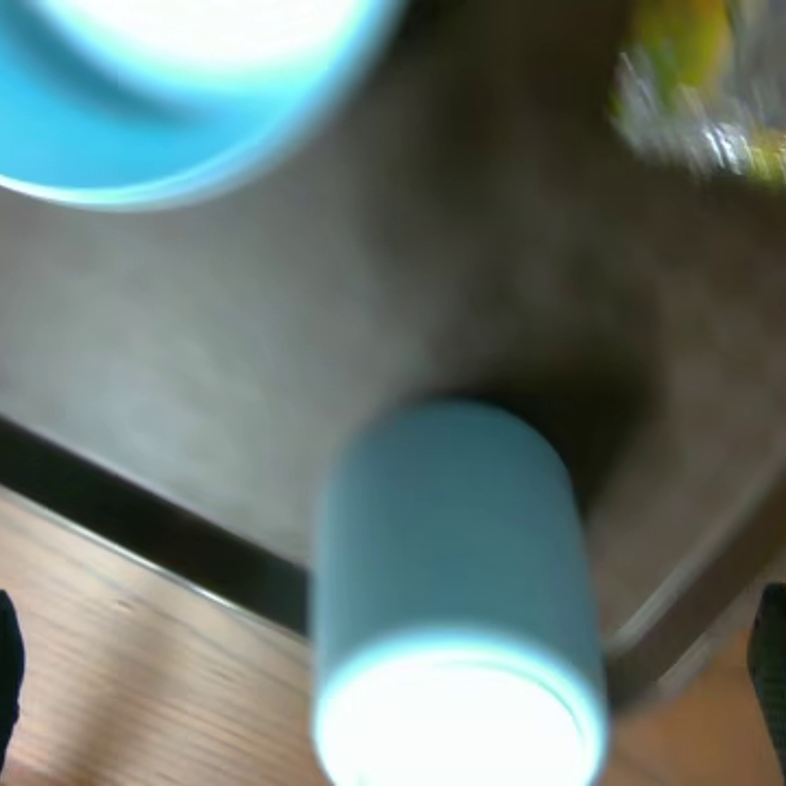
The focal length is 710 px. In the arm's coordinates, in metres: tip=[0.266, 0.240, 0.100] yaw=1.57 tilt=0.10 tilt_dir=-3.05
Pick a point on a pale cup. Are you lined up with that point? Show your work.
Pale cup: at (450, 570)
Spot straight below the gripper: (396, 389)
Gap right in the picture ≈ 0.011 m
Gap up in the picture ≈ -0.017 m
Picture right, in the arm's axes = (cos(yaw), sin(yaw)) = (cos(1.57), sin(1.57)) = (0.001, 1.000)
Picture up, in the arm's axes = (-sin(yaw), cos(yaw)) = (-1.000, 0.001)
Move = gap right × picture right + gap up × picture up = 0.011 × (0.001, 1.000) + (-0.017) × (-1.000, 0.001) = (0.017, 0.011) m
New position = tip + move = (0.266, 0.240) + (0.017, 0.011) = (0.283, 0.251) m
Distance to move = √(0.017² + 0.011²) = 0.02025 m
Lined up (within 0.02 m)? 0.02025 ≥ 0.02, so no
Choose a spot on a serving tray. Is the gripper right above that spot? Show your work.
Serving tray: at (245, 328)
Spot straight below the gripper: (396, 389)
Gap right in the picture ≈ -0.041 m
Gap up in the picture ≈ 0.017 m
Picture right, in the arm's axes = (cos(yaw), sin(yaw)) = (cos(1.57), sin(1.57)) = (0.001, 1.000)
Picture up, in the arm's axes = (-sin(yaw), cos(yaw)) = (-1.000, 0.001)
Move = gap right × picture right + gap up × picture up = -0.041 × (0.001, 1.000) + 0.017 × (-1.000, 0.001) = (-0.017, -0.041) m
New position = tip + move = (0.266, 0.240) + (-0.017, -0.041) = (0.249, 0.199) m
Distance to move = √((-0.017)² + (-0.041)²) = 0.044 m
Lined up (within 0.02 m)? 0.044 ≥ 0.02, so no
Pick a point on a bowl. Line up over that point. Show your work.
Bowl: at (114, 88)
Spot straight below the gripper: (396, 389)
Gap right in the picture ≈ -0.068 m
Gap up in the picture ≈ 0.077 m
Picture right, in the arm's axes = (cos(yaw), sin(yaw)) = (cos(1.57), sin(1.57)) = (0.001, 1.000)
Picture up, in the arm's axes = (-sin(yaw), cos(yaw)) = (-1.000, 0.001)
Move = gap right × picture right + gap up × picture up = -0.068 × (0.001, 1.000) + 0.077 × (-1.000, 0.001) = (-0.077, -0.068) m
New position = tip + move = (0.266, 0.240) + (-0.077, -0.068) = (0.189, 0.172) m
Distance to move = √((-0.077)² + (-0.068)²) = 0.103 m
Lined up already (within 0.02 m)? 0.103 ≥ 0.02, so no
